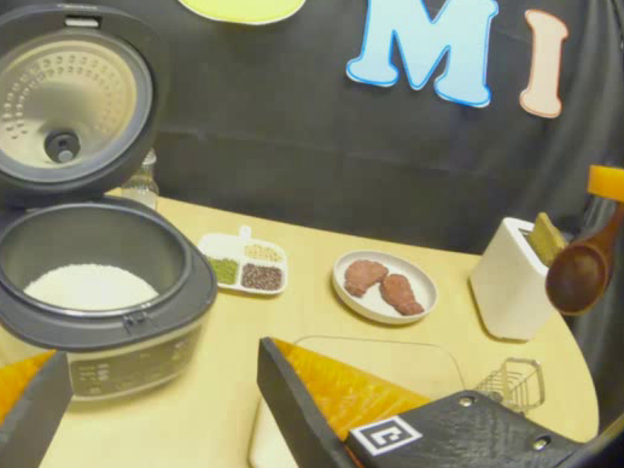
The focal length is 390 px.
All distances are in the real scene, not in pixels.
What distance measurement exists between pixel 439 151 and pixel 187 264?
77.0 cm

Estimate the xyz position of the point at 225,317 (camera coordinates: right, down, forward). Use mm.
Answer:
(-125, 148, 574)

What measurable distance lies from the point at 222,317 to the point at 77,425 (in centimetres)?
28.8

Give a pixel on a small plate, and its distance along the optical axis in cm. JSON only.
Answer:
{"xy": [385, 288], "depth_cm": 74.3}

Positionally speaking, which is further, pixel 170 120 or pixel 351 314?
pixel 170 120

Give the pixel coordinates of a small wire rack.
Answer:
(511, 385)

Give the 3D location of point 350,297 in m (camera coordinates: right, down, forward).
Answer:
(0.072, 0.124, 0.670)

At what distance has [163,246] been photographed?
45.2 cm

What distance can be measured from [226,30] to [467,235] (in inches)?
35.35

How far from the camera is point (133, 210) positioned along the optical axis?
1.490ft

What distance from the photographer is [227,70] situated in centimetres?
75.3

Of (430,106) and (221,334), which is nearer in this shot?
(221,334)

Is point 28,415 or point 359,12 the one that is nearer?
point 28,415

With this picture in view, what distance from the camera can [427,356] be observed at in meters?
0.617

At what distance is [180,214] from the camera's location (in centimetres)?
82.0

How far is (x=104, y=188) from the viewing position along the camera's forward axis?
17.68 inches

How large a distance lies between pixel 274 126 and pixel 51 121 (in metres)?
0.551

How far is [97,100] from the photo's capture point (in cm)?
36.7

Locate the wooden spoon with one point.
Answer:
(588,262)

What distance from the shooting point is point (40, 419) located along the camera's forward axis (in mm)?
91
